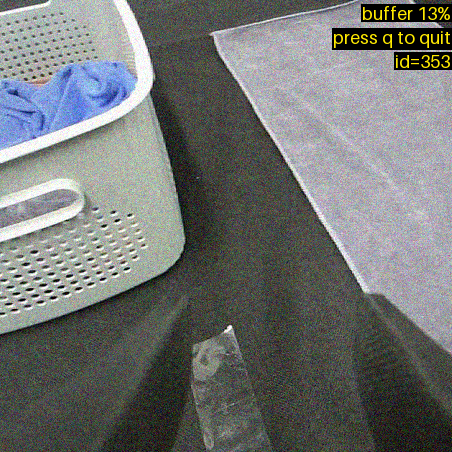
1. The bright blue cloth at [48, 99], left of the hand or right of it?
Left
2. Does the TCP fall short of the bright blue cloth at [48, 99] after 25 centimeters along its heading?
Yep
